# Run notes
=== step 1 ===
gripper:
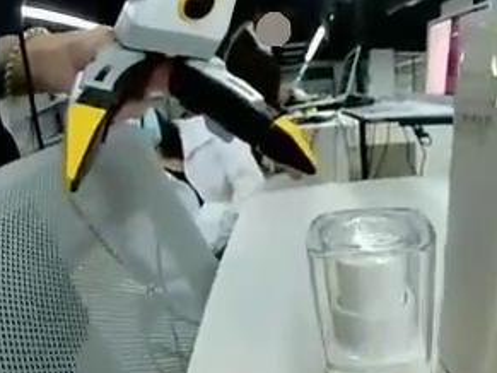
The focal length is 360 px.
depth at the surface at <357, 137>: 189 cm.
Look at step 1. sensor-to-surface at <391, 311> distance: 7 cm.
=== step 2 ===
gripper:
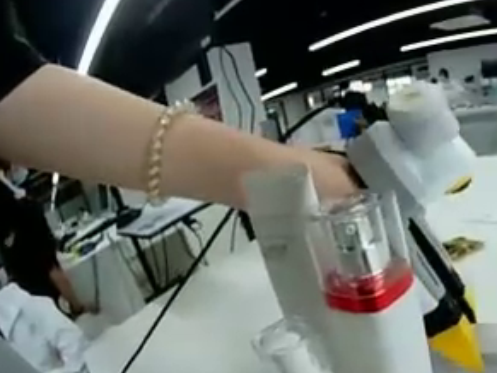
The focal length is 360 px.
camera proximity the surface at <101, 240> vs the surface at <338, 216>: The surface at <338, 216>.
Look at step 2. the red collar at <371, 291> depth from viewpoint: 15 cm.
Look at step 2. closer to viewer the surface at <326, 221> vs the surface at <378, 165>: The surface at <326, 221>.
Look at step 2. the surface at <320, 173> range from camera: 23 cm.
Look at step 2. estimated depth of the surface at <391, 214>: 15 cm.
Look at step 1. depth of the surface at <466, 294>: 11 cm.
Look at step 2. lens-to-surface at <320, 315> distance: 19 cm.
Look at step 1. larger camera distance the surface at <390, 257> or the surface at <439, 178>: The surface at <439, 178>.
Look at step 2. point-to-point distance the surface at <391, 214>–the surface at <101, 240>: 198 cm.
